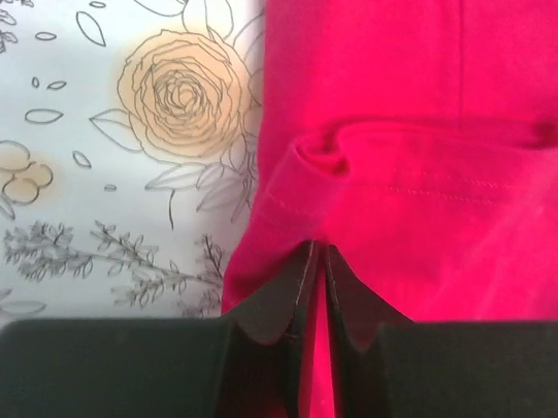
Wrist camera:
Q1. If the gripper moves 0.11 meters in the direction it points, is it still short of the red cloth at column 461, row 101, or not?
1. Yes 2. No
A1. 2. No

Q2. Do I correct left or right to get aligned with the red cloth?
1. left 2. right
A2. 2. right

